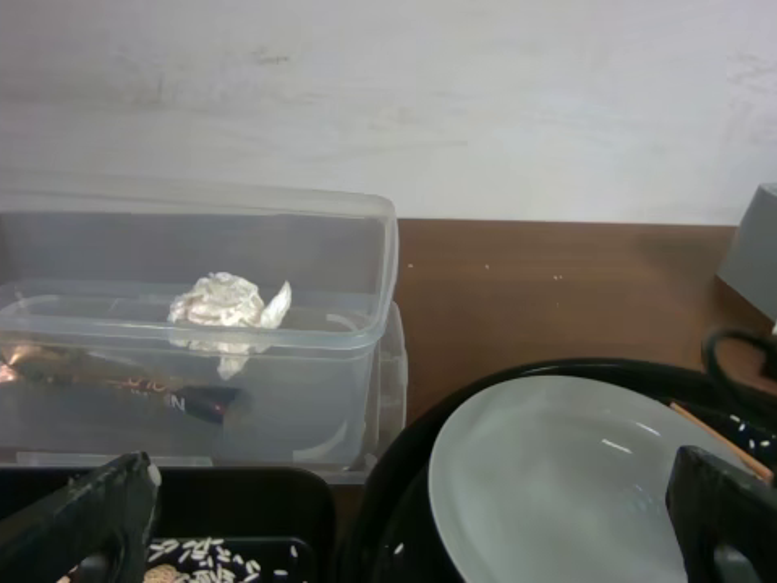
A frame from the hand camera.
The approach-axis offset between the TCP and the plate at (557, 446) is 0.180 metres.
The side-to-side move that centers the gripper on the plate is 0.088 metres right.
